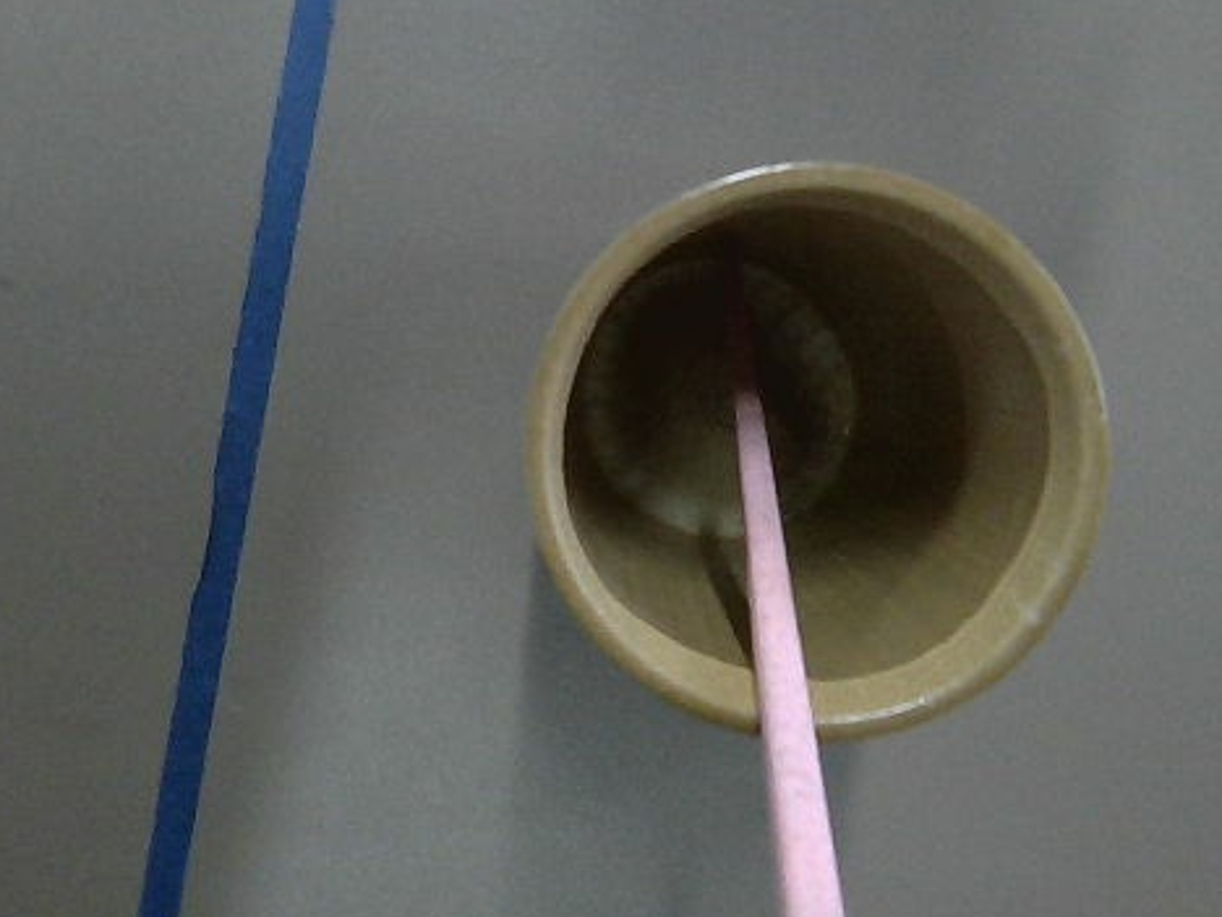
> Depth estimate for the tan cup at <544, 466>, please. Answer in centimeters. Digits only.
17.2
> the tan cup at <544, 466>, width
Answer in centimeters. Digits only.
8.3
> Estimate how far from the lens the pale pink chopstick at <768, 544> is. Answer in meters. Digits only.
0.195
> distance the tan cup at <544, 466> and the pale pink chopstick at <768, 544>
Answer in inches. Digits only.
1.7
